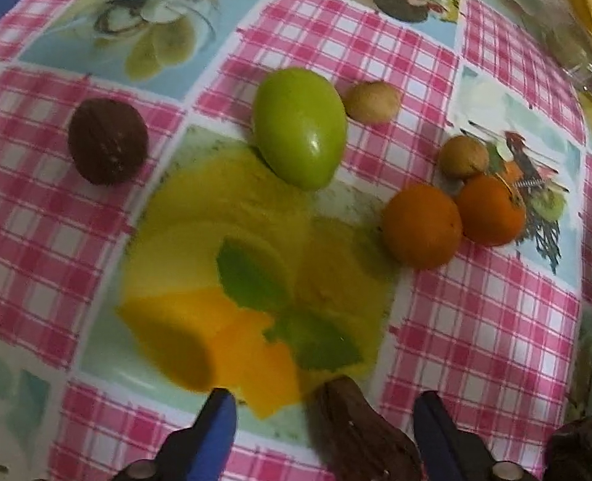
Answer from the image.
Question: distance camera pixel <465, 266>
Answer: Maybe 17.2 cm.

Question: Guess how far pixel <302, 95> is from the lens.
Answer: 14.0 cm.

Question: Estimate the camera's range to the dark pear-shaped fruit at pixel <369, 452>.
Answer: I'd say 11.2 cm.

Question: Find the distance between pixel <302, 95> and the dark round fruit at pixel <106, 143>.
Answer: Best guess: 7.5 cm.

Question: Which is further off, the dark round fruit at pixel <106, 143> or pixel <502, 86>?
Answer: Pixel <502, 86> sits farther back.

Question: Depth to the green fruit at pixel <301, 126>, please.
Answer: Looks like 13.9 cm.

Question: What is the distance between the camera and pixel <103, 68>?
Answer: 16.2 cm, roughly.

